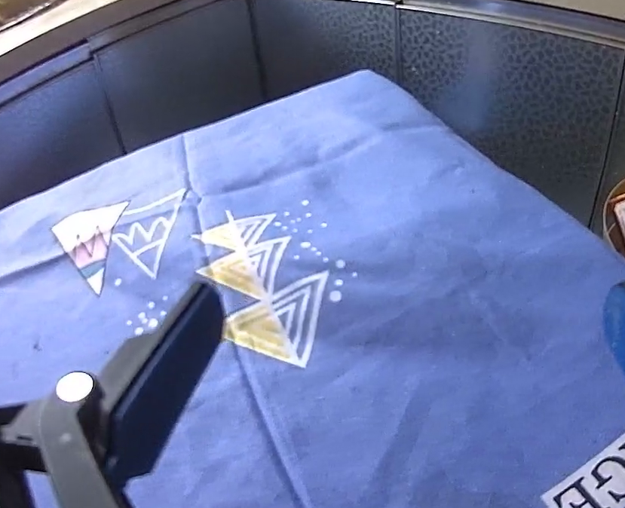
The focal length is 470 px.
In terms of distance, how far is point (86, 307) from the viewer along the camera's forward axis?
345mm

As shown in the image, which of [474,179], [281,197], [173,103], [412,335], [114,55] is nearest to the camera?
[412,335]

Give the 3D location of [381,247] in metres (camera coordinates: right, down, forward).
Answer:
(0.048, -0.004, 0.325)

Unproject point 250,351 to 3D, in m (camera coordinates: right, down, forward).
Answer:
(-0.041, 0.064, 0.298)

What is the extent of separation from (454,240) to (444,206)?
0.038 m

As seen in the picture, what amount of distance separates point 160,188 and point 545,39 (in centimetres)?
53.2

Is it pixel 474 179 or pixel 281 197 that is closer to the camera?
pixel 474 179

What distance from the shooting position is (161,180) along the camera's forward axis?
433 mm

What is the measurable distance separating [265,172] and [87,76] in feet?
1.735

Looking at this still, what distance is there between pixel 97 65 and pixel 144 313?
0.597 meters

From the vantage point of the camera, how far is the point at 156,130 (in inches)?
34.43

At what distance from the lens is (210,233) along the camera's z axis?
36.5 centimetres

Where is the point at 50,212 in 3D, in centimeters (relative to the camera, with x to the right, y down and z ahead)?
(-27.4, -2.9, 42.8)

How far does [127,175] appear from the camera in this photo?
453 mm

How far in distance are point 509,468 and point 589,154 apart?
0.556m

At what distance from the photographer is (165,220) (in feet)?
1.265

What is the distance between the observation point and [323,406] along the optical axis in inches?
10.43

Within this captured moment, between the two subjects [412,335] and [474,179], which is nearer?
[412,335]

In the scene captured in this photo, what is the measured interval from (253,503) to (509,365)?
0.168 metres

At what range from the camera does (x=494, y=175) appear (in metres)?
0.356

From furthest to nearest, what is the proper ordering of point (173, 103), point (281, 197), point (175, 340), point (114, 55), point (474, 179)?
point (173, 103) → point (114, 55) → point (281, 197) → point (474, 179) → point (175, 340)

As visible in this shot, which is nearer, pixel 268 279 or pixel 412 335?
pixel 412 335

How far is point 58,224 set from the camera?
40.9 centimetres
